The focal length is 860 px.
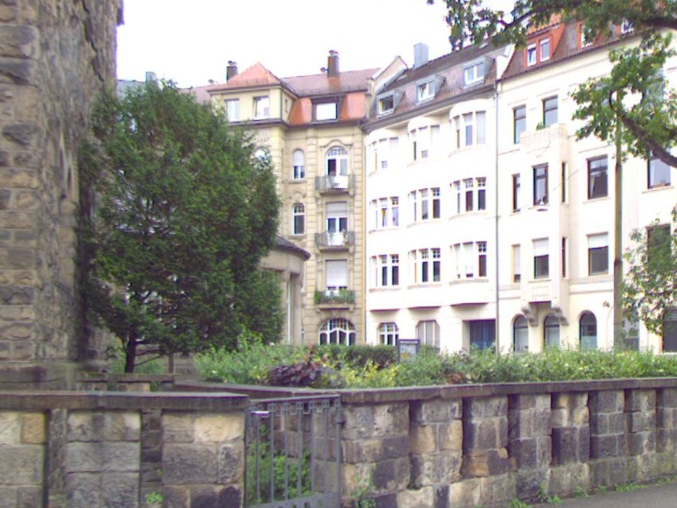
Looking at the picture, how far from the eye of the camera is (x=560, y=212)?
42.2 metres

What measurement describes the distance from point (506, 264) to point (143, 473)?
4108cm

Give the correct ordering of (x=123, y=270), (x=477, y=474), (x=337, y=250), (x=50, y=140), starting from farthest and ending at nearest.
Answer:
(x=337, y=250) > (x=123, y=270) > (x=50, y=140) > (x=477, y=474)

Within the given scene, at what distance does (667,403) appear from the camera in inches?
361

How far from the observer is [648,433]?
887cm

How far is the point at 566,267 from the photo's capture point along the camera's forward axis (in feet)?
138

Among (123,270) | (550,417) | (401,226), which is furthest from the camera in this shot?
(401,226)

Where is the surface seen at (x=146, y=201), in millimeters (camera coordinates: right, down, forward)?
(-2757, -700, 12838)

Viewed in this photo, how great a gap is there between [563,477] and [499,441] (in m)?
0.94

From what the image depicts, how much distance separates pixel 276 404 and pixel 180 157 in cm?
851

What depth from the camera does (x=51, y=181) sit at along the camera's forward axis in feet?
33.4

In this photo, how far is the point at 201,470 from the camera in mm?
5738

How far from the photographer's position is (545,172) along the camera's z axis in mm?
43219

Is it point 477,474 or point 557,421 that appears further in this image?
point 557,421

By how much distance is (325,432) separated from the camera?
6.62m

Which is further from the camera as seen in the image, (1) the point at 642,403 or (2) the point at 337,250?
(2) the point at 337,250

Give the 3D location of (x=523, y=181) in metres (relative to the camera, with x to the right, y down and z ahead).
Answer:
(9.63, -3.57, 44.13)

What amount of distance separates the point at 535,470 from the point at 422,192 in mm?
43933

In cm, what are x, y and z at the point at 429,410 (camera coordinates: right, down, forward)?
(76, 125, 700)

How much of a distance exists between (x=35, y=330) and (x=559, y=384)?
5.26m

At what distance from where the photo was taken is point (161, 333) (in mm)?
12699

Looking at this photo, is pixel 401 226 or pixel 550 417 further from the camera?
pixel 401 226

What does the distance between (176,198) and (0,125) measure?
3.82m
